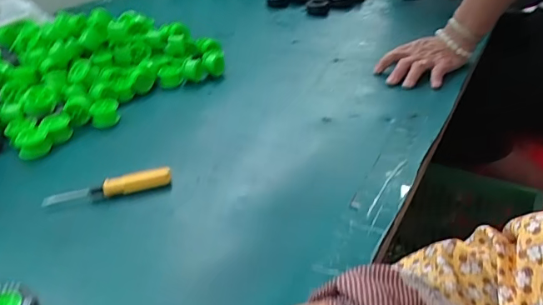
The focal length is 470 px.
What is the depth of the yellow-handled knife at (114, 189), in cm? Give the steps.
Edges: (41, 204), (171, 174)
Actual size across the line of sight ≈ 13.7 cm
Size in the image = √((171 − 41)² + (204 − 174)²) = 133 px
Distance from the camera = focal length × actual size / size in the image = 470 × 13.7 / 133 = 48.4 cm
